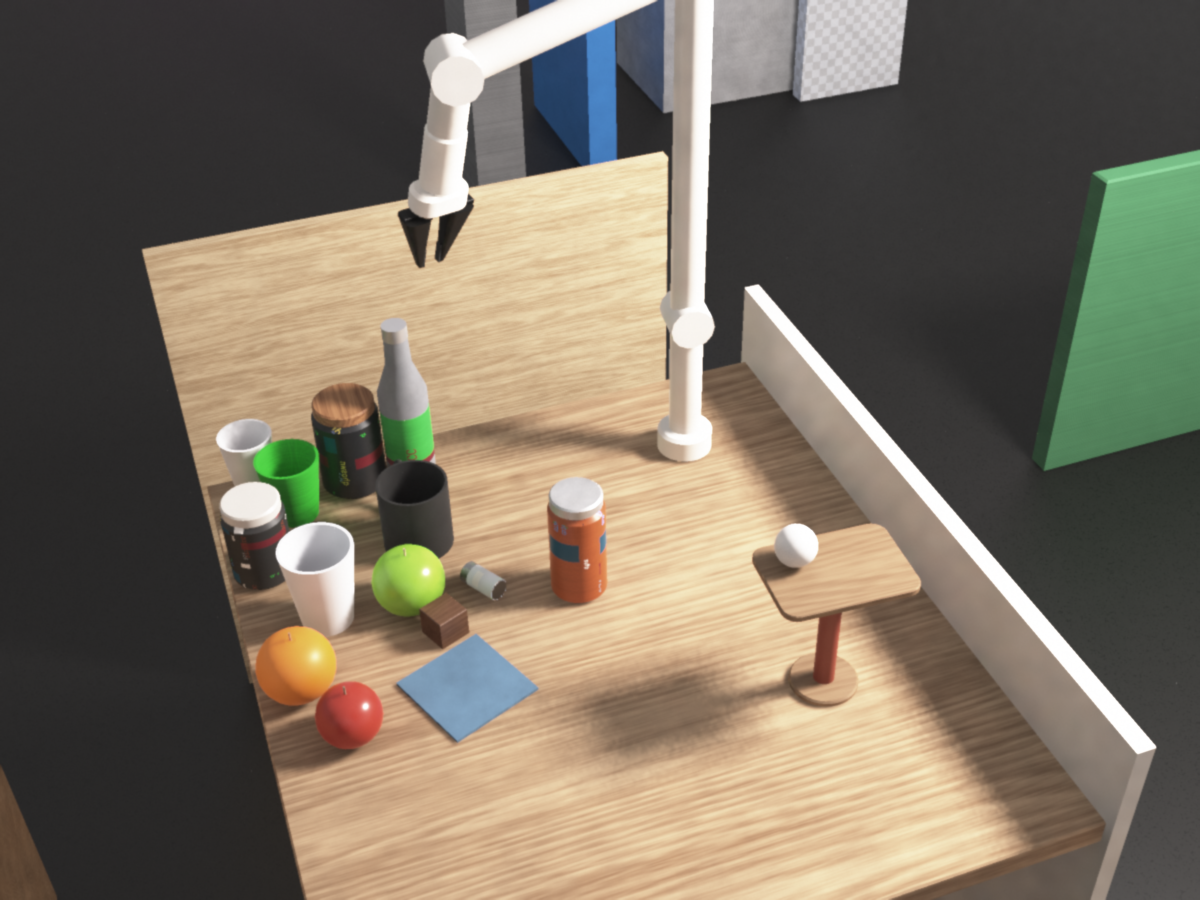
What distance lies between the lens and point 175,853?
7.289 feet

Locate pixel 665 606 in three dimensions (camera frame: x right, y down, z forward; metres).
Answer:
(0.074, 0.176, 1.630)

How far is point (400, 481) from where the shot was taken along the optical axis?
1.711 metres

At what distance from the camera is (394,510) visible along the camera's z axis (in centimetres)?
164.5

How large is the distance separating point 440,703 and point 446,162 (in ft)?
1.845

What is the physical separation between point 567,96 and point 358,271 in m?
1.991

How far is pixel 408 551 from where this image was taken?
160.0cm

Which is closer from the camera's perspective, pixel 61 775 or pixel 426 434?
pixel 426 434

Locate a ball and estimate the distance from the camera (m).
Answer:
(795, 545), 1.409 m

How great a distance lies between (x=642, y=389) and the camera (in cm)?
195.7

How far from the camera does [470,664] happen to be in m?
1.561

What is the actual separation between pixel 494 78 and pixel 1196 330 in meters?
1.697

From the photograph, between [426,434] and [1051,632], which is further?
[426,434]

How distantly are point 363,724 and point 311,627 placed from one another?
0.625 feet

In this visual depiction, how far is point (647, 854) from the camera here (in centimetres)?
137.0

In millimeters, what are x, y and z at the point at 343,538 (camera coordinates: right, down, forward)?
(-282, 97, 1587)

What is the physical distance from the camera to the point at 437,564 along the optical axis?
1606 millimetres

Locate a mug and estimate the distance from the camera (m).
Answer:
[417, 518], 1.649 m

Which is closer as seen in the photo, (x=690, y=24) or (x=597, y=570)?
(x=690, y=24)
